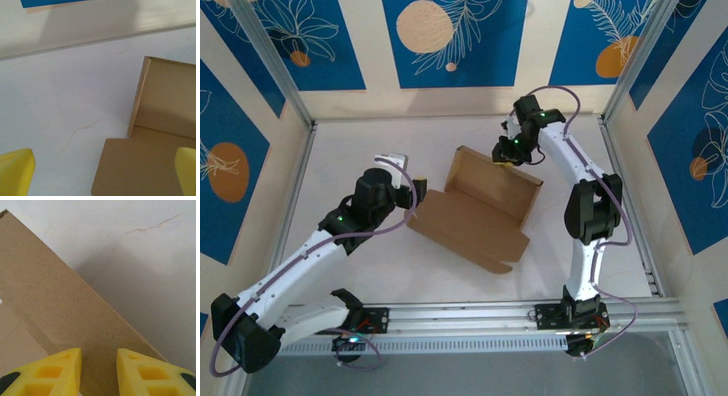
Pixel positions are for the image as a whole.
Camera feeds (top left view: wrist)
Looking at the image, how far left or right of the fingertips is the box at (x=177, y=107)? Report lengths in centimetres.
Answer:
14.5 cm right
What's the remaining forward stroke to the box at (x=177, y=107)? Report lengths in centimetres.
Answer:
roughly 21.1 cm
